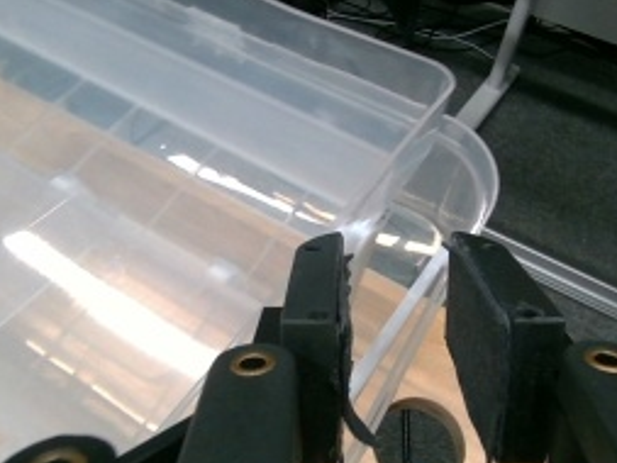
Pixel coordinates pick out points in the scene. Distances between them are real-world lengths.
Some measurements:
**Question:** How distant is the spot at [501, 137] from the spot at [462, 79]? Don't use digits.
**Answer:** twenty-six centimetres

**Question:** Depth reading at the spot at [527, 208]? Don't use digits.
**Answer:** one hundred twenty-six centimetres

**Question:** I want to know how far the spot at [549, 18] is from the camera. Don't use digits.
**Answer:** one hundred thirty-three centimetres

**Question:** dist the spot at [549, 18] to the spot at [432, 28]? Don't use digits.
**Answer:** forty-five centimetres

**Question:** Please tell me the depth of the spot at [462, 79] as seen from the camera. Don't use digits.
**Answer:** one hundred fifty-six centimetres

